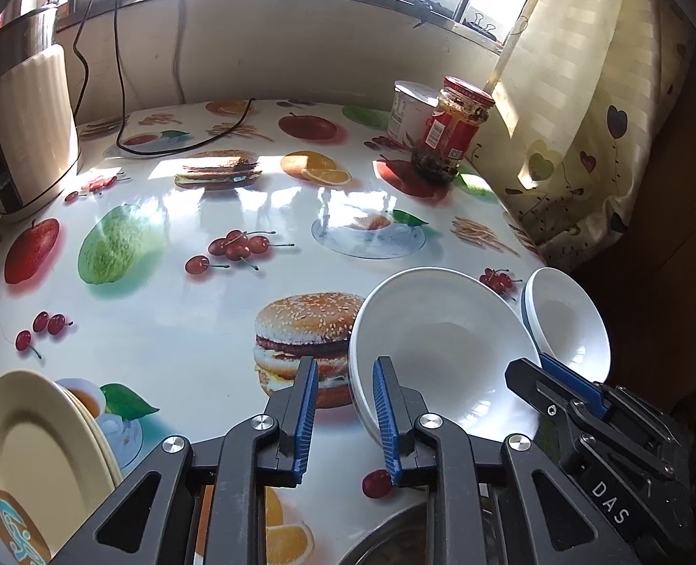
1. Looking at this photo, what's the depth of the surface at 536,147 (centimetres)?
39.5
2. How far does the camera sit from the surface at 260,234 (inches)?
9.2
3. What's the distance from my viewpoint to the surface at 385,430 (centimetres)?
8.0
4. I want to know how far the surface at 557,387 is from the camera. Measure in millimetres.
109
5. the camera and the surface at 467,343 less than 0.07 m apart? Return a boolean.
false
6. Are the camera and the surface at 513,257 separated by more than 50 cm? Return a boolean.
false
